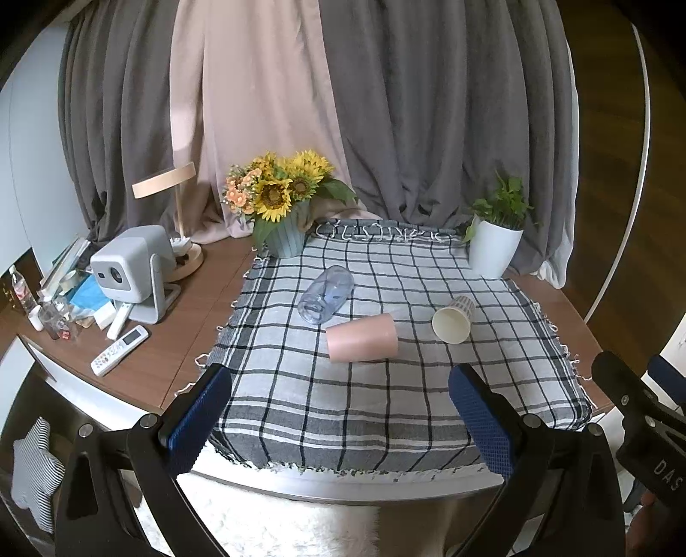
<question>How far does the checked cloth @ [385, 407] lie from the point of view of this shot? Answer in a sentence. It may not be in the frame, in which case answer "None".</question>
<answer>Looking through the camera, the checked cloth @ [385, 407] is about 359mm away.</answer>
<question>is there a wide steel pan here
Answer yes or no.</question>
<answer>No</answer>
<question>Point to a lamp. It may not be in the frame, in which case answer "None".</question>
<answer>[165, 181]</answer>
<question>Say the depth of point [287, 274]. Tell me briefly.</question>
<answer>Point [287, 274] has a depth from the camera of 631mm.</answer>
<question>Give a pixel on the white potted plant, and its distance along the optical axis in millimeters. It may not be in the frame, in which case answer "None".</question>
<answer>[494, 240], 562mm</answer>
<question>Find the grey projector. Give the pixel, then the depth in millimeters. It may not be in the frame, in which case answer "None".</question>
<answer>[129, 268], 386mm</answer>
